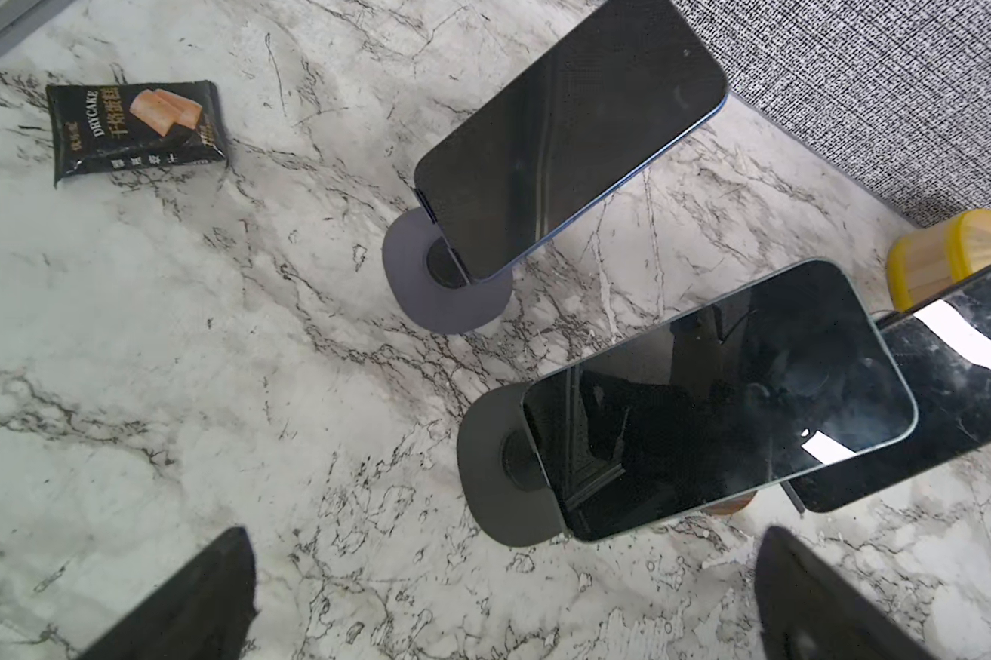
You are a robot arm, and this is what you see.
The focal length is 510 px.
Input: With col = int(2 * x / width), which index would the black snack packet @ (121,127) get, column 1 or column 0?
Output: Column 0.
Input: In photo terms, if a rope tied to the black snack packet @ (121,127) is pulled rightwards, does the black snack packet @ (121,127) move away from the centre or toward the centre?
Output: Toward the centre.
